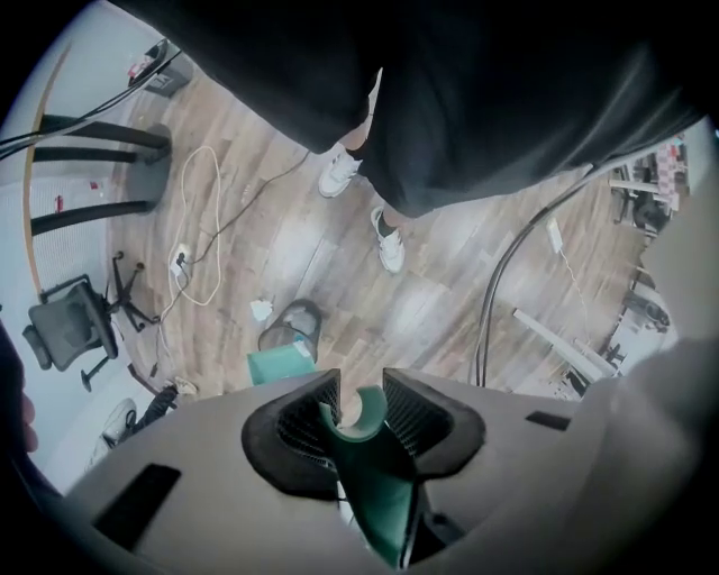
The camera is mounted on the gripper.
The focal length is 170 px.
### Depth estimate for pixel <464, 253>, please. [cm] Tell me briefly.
76.9cm.

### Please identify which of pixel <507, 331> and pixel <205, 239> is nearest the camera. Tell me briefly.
The closer one is pixel <205, 239>.

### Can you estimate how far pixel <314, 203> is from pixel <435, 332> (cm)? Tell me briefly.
That's roughly 92.8cm.

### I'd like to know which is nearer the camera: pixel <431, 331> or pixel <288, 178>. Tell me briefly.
Pixel <288, 178> is nearer the lens.

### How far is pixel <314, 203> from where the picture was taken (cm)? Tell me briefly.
Its depth is about 65.9cm.

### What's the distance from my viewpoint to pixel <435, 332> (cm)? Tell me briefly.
That's 92.9cm.

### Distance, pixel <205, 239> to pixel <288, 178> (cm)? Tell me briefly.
Just about 53.2cm.

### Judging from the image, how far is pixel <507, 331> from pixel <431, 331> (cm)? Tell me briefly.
Roughly 67.8cm.

